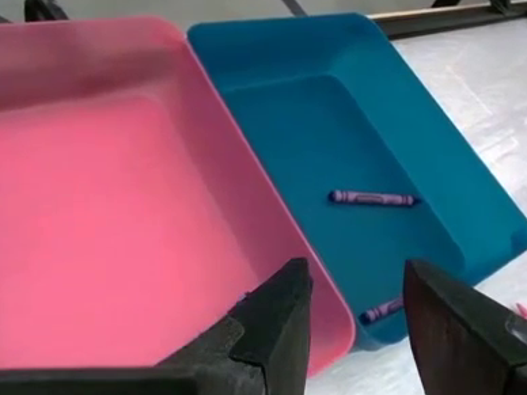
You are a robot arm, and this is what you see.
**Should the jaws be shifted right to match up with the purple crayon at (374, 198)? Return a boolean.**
True

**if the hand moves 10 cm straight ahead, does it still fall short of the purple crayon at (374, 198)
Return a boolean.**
True

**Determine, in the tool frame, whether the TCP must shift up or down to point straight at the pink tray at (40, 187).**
Down

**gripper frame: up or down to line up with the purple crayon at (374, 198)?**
Down

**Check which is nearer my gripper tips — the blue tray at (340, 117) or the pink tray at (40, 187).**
The pink tray

